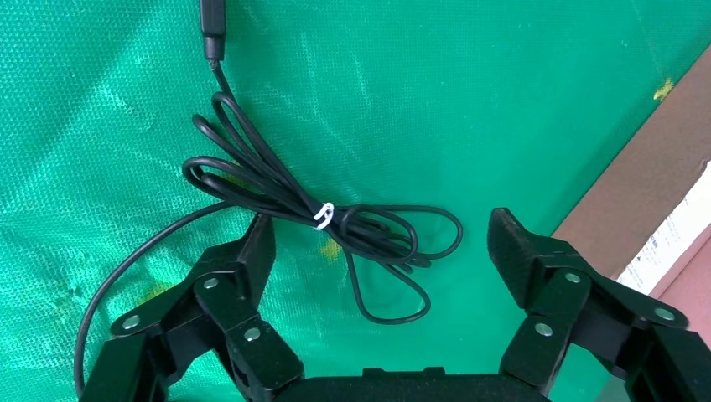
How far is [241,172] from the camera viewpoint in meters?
0.14

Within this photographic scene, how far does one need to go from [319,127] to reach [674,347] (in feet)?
0.44

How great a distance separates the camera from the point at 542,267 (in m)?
0.11

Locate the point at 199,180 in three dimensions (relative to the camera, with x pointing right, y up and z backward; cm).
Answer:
(-6.1, 0.9, -14.0)

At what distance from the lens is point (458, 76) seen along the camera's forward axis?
0.582 ft

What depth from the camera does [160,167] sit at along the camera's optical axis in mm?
139

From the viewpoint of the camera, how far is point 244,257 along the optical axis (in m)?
0.12

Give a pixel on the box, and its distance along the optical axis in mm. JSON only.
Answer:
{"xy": [646, 193], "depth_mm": 216}

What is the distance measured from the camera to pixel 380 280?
203 millimetres

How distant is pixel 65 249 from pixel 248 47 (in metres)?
0.10

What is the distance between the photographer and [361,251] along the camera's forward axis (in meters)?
0.17

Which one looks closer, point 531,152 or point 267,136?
point 267,136

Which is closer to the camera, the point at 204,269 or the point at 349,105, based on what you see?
the point at 204,269

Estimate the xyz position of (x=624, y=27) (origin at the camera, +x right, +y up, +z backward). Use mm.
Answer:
(154, 103, -210)

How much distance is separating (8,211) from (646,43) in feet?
1.08

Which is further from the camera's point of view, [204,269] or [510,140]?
[510,140]

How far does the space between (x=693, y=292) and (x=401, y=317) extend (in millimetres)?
278

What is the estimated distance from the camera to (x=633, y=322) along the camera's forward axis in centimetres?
9.2
